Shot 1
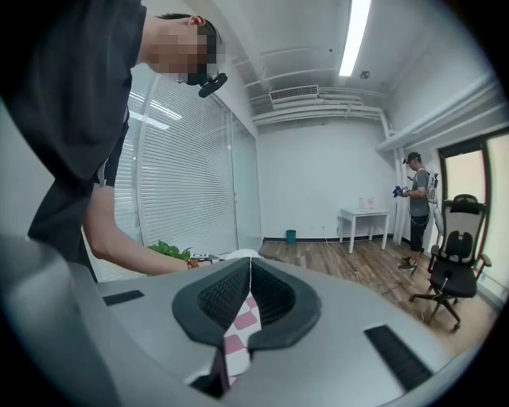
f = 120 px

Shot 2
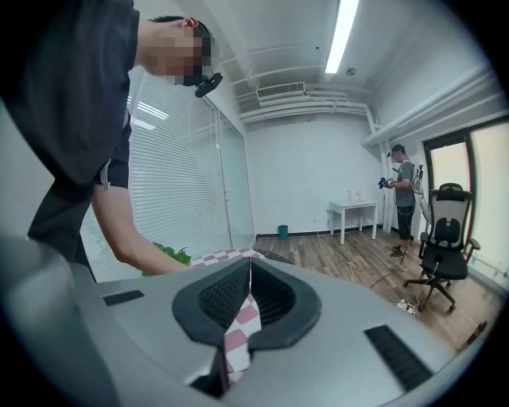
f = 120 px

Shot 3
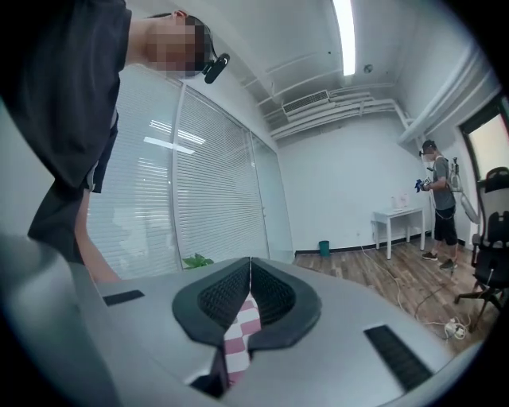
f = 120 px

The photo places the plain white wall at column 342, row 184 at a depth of 2.05 metres.
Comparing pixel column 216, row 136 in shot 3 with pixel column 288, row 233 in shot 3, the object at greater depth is pixel column 288, row 233 in shot 3.
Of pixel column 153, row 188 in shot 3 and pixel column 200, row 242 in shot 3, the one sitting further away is pixel column 200, row 242 in shot 3.
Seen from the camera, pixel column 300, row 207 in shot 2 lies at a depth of 2.47 metres.
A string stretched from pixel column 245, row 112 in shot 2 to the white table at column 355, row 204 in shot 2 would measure 2.96 metres.
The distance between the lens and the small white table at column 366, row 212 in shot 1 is 1.64 metres.
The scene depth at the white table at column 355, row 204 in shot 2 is 1.79 metres.
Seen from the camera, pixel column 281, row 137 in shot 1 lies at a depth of 2.50 metres.
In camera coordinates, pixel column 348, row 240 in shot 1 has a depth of 2.10 metres.
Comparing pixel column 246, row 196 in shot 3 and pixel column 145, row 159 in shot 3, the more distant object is pixel column 246, row 196 in shot 3.
